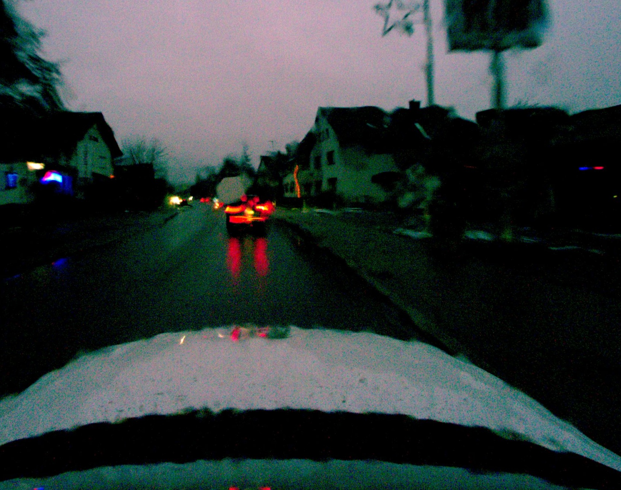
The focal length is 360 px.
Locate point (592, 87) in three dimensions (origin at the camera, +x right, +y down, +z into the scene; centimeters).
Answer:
(1017, -571, 1387)

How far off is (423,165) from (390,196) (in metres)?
12.8

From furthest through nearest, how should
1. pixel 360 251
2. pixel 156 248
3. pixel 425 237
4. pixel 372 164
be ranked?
pixel 372 164 → pixel 425 237 → pixel 156 248 → pixel 360 251

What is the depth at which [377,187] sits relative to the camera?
3658 cm

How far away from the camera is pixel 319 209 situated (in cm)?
3000

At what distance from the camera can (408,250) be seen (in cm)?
908

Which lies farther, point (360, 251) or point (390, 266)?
point (360, 251)

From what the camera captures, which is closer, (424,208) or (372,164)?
(424,208)

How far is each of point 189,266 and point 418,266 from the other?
468cm

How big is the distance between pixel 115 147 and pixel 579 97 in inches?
1722

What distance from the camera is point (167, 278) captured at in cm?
670

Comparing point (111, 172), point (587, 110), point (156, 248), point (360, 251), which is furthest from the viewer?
point (111, 172)

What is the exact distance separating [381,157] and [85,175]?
27.4 m

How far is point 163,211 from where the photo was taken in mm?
44128

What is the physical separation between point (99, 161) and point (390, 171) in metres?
32.1

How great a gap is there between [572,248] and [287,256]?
6.47 m

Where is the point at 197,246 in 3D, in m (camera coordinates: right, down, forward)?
(-3.46, 0.08, 10.64)

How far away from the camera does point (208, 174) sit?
37.2 metres

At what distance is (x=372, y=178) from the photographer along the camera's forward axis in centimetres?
3632

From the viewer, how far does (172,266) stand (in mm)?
7789

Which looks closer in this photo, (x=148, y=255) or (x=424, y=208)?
(x=148, y=255)

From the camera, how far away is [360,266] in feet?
24.6

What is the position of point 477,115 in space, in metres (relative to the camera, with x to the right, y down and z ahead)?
(12.47, -9.72, 27.83)
